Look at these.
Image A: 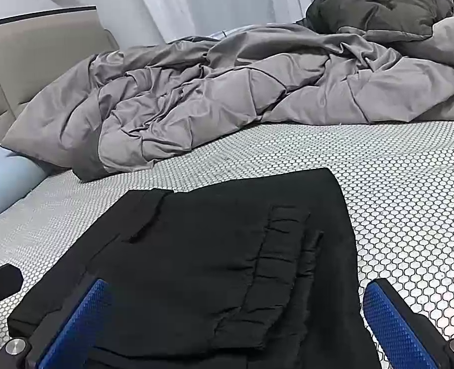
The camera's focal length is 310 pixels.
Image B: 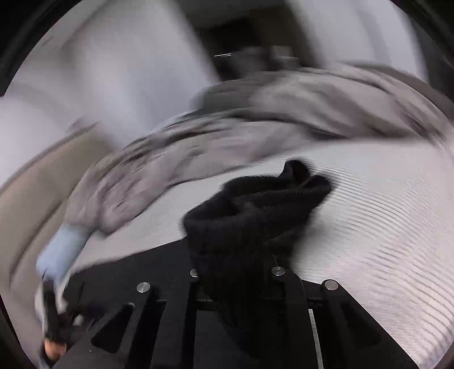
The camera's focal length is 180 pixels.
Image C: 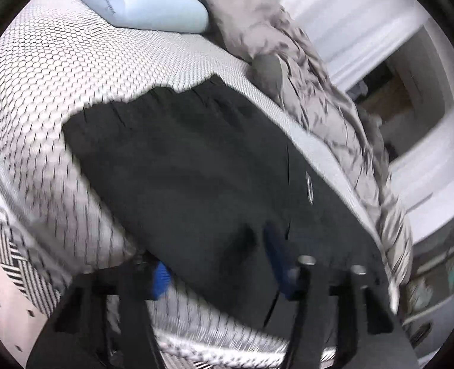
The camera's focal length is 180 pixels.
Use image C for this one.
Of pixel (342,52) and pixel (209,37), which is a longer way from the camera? Pixel (342,52) is the farther one.
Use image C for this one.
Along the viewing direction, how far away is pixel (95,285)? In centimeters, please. 5.4 cm.
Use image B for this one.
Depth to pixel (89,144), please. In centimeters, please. 172.9 cm or so.
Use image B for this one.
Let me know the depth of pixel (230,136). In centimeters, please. Roughly 69.5 cm.
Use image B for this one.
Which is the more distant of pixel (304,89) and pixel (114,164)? Pixel (114,164) is deeper.
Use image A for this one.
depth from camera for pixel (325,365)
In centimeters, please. 15.3 cm, roughly.
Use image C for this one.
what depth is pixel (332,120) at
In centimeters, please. About 74.3 cm from the camera.
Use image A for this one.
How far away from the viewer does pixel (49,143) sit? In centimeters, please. 95.4 cm from the camera.
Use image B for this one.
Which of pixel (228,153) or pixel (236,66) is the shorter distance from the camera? I'd say pixel (228,153).
